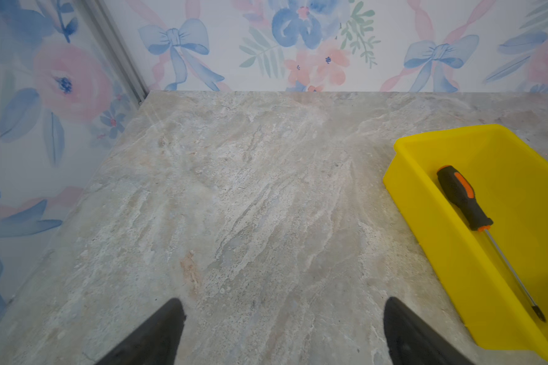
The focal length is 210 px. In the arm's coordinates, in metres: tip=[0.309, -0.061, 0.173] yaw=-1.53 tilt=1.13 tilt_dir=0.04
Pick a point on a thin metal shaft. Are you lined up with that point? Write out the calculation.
Thin metal shaft: pixel (501, 253)
Spot straight below the gripper: (282, 339)
Offset right in the picture ≈ 0.284 m
Offset up in the picture ≈ 0.082 m
Picture right, in the arm's axes = (cos(yaw), sin(yaw)) = (cos(-1.53), sin(-1.53)) = (0.041, -0.999)
Picture up, in the arm's axes = (-sin(yaw), cos(yaw)) = (0.999, 0.041)
Move = offset right · picture right + offset up · picture up = 0.284 · (0.041, -0.999) + 0.082 · (0.999, 0.041) = (0.094, -0.280) m
Goal = tip + move = (0.309, -0.061) + (0.094, -0.280) = (0.403, -0.341) m
Length of the move = √(0.094² + (-0.280)²) = 0.295 m
Lined up (within 0.02 m)? 0.295 ≥ 0.02, so no
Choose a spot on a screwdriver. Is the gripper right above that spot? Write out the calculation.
Screwdriver: pixel (458, 189)
Spot straight below the gripper: (282, 339)
Offset right in the picture ≈ 0.254 m
Offset up in the picture ≈ 0.161 m
Picture right, in the arm's axes = (cos(yaw), sin(yaw)) = (cos(-1.53), sin(-1.53)) = (0.041, -0.999)
Picture up, in the arm's axes = (-sin(yaw), cos(yaw)) = (0.999, 0.041)
Move = offset right · picture right + offset up · picture up = 0.254 · (0.041, -0.999) + 0.161 · (0.999, 0.041) = (0.171, -0.247) m
Goal = tip + move = (0.309, -0.061) + (0.171, -0.247) = (0.480, -0.308) m
Length of the move = √(0.171² + (-0.247)²) = 0.300 m
Lined up (within 0.02 m)? 0.300 ≥ 0.02, so no
